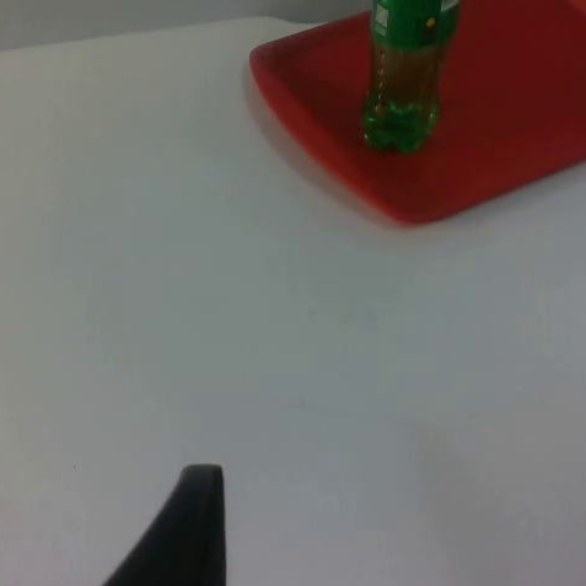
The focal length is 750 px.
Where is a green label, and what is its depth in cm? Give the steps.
Pixel: (404, 23)
Edge pixels: (372, 24), (456, 24)
Apparent size = 456 - 372 = 84 px
True size ≈ 5.8 cm
Depth = focal length × true size / apparent size = 750 × 5.8 / 84 = 51.8 cm
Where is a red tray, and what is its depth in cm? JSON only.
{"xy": [538, 76], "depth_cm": 67.1}
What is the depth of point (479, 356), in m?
0.485
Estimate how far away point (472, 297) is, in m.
0.516
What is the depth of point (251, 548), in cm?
40.8
